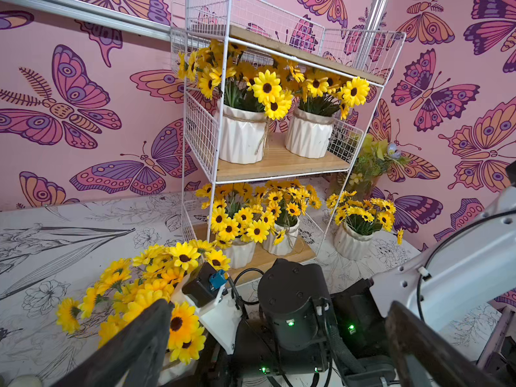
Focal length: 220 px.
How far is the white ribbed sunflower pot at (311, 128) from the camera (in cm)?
43.5
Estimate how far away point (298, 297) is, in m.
0.204
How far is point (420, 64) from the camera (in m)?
0.698
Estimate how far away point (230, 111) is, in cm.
32.3
